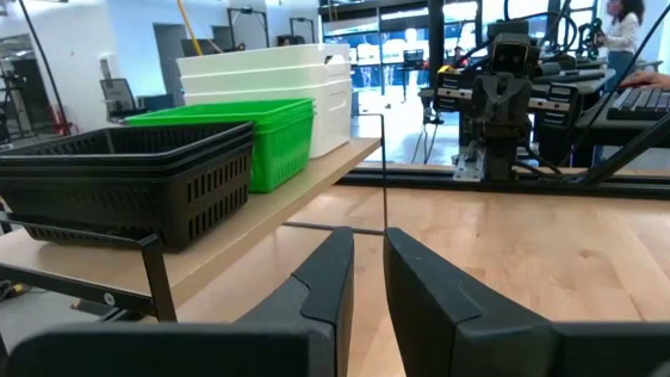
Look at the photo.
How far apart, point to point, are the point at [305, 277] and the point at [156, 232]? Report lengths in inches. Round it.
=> About 7 in
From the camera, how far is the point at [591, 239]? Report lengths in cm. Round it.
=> About 52 cm
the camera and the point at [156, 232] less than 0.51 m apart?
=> Yep
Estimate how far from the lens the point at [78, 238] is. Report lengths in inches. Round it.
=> About 10 in
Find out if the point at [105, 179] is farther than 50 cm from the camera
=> Nope
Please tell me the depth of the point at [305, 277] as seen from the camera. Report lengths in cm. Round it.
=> About 7 cm
